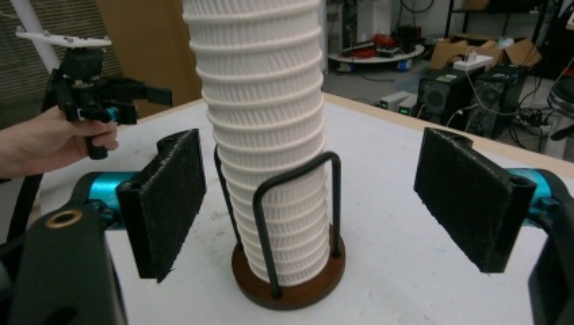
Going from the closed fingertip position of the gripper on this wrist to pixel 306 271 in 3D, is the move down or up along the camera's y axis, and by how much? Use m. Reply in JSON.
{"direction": "down", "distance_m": 0.084}

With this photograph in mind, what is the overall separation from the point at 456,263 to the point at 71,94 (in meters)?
0.457

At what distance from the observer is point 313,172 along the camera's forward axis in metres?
0.199

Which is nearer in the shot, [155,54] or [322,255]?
[322,255]

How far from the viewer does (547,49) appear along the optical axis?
2.267 m

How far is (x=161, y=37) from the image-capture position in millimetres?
1819

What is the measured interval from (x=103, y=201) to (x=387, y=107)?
6.332ft

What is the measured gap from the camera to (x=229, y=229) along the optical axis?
1.076 ft

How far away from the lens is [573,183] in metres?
0.328

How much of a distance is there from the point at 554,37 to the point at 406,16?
1.391 metres

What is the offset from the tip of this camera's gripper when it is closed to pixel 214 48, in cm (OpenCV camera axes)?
(-4.6, -6.6, 4.0)

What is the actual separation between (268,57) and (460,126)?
1.796m

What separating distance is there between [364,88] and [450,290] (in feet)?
8.526

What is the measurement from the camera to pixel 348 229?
0.308 metres

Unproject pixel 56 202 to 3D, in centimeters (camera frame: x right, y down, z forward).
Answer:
(-32.4, 5.7, 41.0)

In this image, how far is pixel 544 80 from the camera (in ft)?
7.616

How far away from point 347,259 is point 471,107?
1.625m

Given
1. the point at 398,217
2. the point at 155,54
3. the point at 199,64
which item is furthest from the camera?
the point at 155,54

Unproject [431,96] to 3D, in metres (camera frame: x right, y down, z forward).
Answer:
(0.774, -0.349, 1.570)

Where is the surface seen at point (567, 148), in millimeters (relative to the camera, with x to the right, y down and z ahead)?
(1442, -70, 1499)

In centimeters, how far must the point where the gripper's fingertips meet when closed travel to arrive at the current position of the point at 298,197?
8.9

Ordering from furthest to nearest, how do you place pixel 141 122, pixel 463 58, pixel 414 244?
1. pixel 463 58
2. pixel 141 122
3. pixel 414 244

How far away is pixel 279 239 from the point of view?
21.5cm

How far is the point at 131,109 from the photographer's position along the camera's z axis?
0.384 m

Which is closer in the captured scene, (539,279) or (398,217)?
(539,279)

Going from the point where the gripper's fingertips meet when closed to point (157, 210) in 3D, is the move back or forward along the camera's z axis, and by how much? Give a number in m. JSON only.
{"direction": "back", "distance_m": 0.039}
